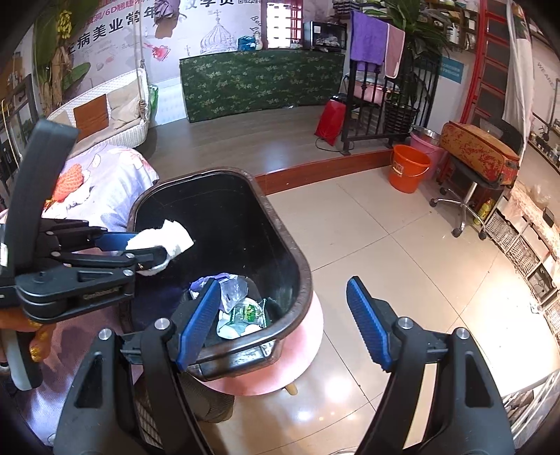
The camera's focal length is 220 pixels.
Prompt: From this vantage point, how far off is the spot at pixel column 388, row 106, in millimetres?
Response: 1333 mm

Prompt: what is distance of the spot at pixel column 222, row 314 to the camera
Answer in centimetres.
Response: 39.6 cm

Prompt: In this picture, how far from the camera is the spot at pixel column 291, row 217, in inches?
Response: 44.7 in

